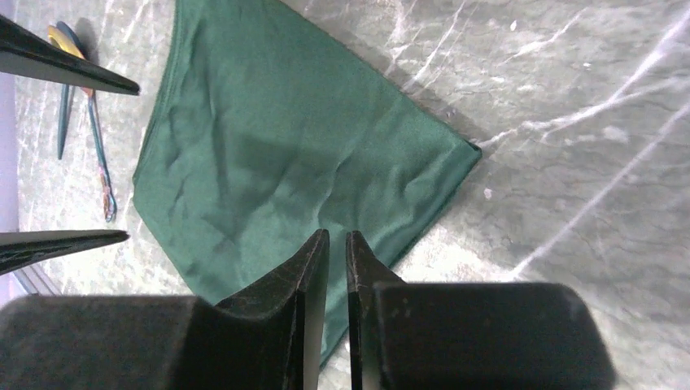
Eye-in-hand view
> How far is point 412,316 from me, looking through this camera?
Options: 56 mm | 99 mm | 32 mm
32 mm
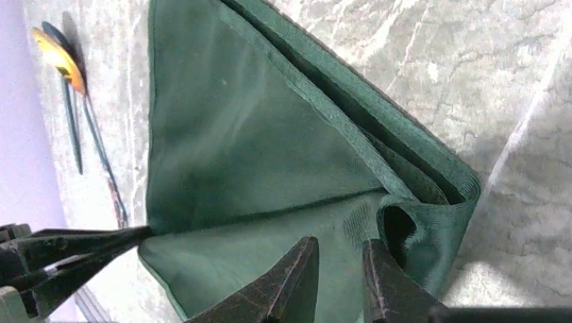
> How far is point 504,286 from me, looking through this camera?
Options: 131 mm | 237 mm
131 mm
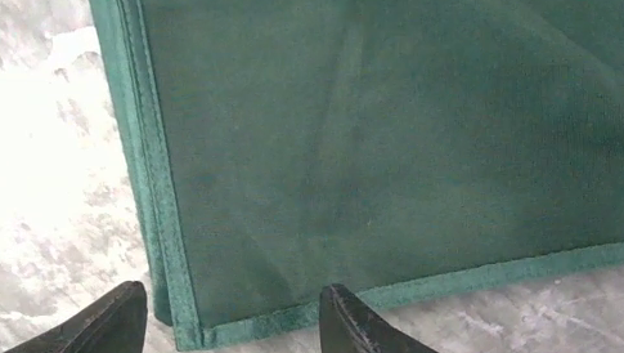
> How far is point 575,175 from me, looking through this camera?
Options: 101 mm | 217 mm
217 mm
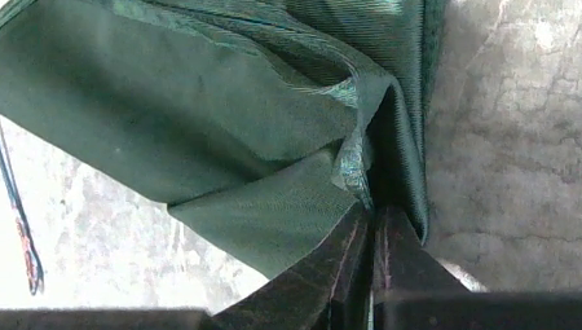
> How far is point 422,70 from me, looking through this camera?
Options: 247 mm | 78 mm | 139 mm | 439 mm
139 mm
